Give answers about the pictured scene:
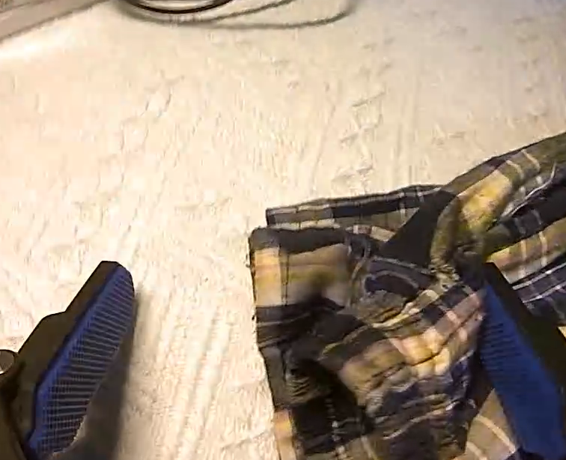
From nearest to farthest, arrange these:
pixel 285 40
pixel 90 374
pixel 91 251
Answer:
1. pixel 90 374
2. pixel 91 251
3. pixel 285 40

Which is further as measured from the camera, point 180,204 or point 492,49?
point 492,49

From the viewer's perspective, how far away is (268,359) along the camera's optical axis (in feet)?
0.354

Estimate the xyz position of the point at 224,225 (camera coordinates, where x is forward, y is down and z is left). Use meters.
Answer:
(0.137, -0.001, 0.017)

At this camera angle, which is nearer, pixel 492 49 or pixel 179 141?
pixel 179 141

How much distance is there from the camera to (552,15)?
0.206 metres

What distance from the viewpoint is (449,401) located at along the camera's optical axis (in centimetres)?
9.2

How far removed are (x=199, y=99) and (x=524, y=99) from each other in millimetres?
135

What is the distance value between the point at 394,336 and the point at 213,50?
131 millimetres

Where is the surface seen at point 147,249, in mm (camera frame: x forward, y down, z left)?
(131, 7, 39)

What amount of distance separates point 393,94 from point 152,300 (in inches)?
4.49

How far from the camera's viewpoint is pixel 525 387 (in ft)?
0.262

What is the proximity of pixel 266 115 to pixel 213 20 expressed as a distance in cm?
5.7

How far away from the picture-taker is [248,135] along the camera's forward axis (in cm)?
15.2

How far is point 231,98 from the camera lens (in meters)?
0.159

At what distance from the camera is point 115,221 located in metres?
0.134

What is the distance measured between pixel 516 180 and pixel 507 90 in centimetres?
7.9

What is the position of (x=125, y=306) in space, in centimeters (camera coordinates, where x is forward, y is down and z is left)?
(11.3, 2.1, 4.0)

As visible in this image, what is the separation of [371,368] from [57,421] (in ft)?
0.199

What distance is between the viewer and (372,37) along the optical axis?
0.180m

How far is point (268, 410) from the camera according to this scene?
0.115 m

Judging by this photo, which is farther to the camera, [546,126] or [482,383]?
[546,126]

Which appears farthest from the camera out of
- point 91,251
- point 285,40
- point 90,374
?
point 285,40
